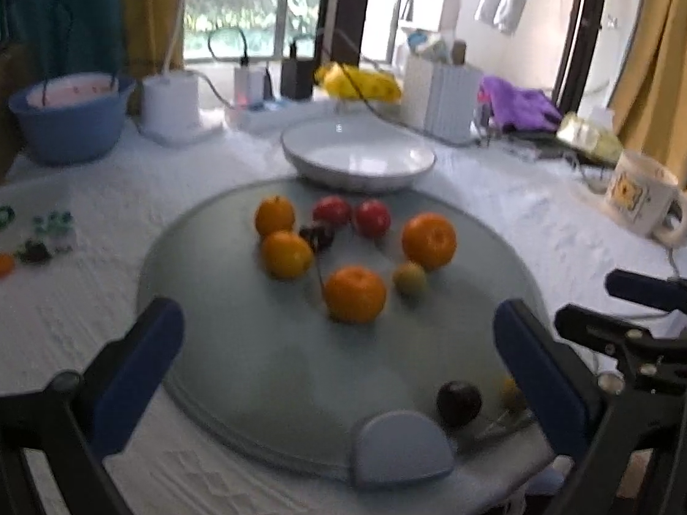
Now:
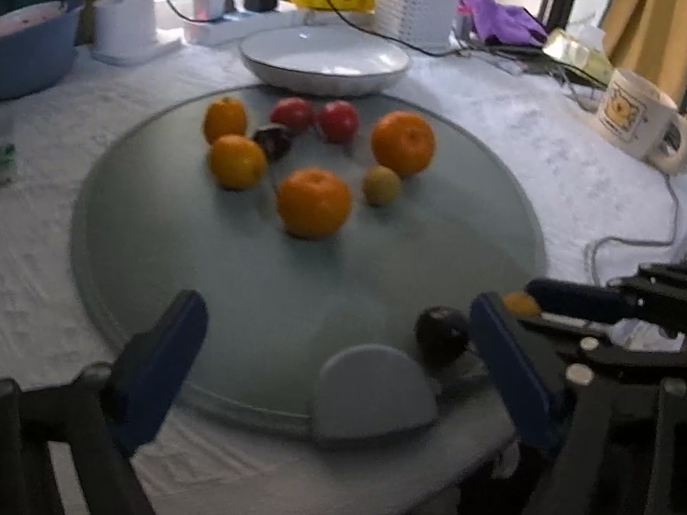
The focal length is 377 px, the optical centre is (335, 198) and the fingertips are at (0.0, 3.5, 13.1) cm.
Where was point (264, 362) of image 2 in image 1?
[314, 423]
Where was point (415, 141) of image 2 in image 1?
[439, 240]
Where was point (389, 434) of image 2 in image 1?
[414, 480]
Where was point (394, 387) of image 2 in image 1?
[419, 443]
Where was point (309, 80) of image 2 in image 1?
[347, 179]
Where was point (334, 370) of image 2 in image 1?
[370, 430]
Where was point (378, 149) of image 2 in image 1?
[407, 247]
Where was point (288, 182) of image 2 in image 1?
[334, 278]
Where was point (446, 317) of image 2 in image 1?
[463, 389]
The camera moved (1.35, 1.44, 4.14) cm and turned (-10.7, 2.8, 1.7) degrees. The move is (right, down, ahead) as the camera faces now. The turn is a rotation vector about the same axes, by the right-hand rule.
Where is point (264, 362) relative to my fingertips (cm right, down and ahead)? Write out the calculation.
In image 1: (314, 423)
Lens distortion: too large to triangulate
Depth by eye ≈ 14.8 cm
Right of the camera ≈ -3.0 cm
Down from the camera ≈ 7.0 cm
From the fingertips = (right, down, depth) - fingertips = (-3.0, 7.0, 14.8) - (0.0, 3.5, 13.1) = (-3.0, 3.5, 1.7) cm
Between the fingers? no
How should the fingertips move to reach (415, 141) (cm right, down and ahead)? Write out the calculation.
In image 1: (439, 240)
Lens distortion: too large to triangulate
Depth by eye ≈ 23.8 cm
Right of the camera = (x - centre x) × depth / focal length = (415 - 335) × 23.8 / 377 = 5.1 cm
Down from the camera = (y - centre y) × depth / focal length = (141 - 198) × 23.8 / 377 = -3.6 cm
From the fingertips = (right, down, depth) - fingertips = (5.1, -3.6, 23.8) - (0.0, 3.5, 13.1) = (5.1, -7.1, 10.7) cm
Between the fingers? no
